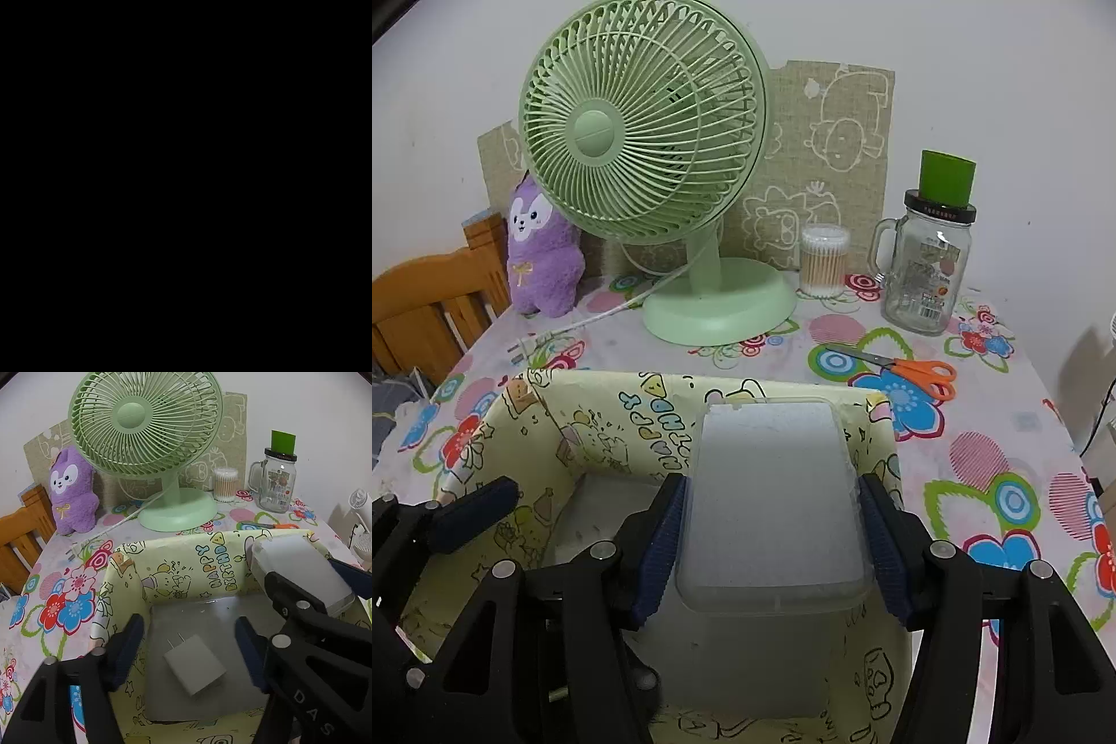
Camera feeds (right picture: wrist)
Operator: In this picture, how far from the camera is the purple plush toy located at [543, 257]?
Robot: About 0.378 m.
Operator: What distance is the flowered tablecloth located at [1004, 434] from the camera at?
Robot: Maybe 0.231 m.
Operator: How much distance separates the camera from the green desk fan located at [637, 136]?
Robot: I'd say 0.183 m.
